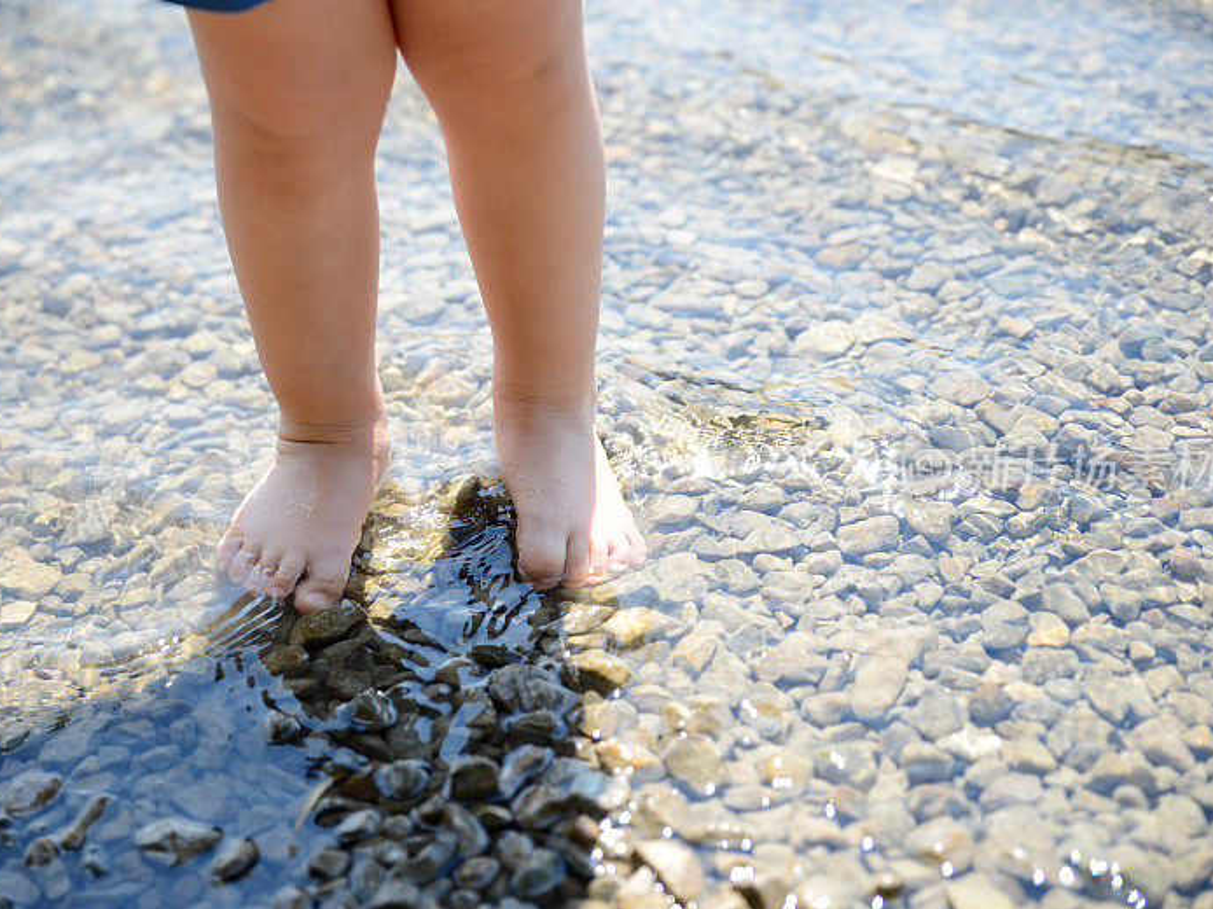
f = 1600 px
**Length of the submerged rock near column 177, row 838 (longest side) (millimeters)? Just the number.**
42

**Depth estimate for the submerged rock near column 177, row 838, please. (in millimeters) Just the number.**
783

